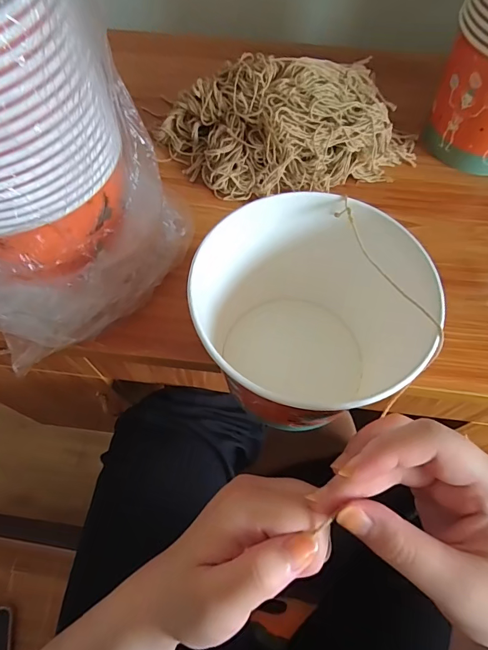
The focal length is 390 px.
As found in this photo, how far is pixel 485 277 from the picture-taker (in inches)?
16.59

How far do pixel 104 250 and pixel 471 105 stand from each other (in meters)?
0.418

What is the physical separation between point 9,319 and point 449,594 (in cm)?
37.3

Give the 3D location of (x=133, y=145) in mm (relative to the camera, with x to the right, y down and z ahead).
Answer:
(-93, -151, 329)

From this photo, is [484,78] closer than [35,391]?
Yes

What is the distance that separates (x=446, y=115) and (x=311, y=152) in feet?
0.571

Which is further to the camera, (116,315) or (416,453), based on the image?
(116,315)

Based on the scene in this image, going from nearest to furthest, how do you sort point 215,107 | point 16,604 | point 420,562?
point 420,562, point 215,107, point 16,604

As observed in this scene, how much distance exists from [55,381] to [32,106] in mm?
516

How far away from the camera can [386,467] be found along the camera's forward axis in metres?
0.179

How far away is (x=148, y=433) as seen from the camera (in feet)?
1.592

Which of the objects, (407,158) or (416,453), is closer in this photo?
(416,453)

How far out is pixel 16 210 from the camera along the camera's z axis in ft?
0.847

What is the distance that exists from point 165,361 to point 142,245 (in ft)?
0.428

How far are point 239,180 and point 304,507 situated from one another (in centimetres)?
37.2

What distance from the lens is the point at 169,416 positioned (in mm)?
490

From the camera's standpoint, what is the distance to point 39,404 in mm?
671

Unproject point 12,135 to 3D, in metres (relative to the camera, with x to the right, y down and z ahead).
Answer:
(-0.130, -0.107, 0.220)

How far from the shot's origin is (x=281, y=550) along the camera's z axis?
0.602 ft

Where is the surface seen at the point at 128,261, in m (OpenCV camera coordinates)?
(-0.108, -0.059, 0.365)

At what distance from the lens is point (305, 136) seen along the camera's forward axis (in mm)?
426

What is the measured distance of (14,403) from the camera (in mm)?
664

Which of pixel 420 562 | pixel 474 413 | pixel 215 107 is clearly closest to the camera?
pixel 420 562
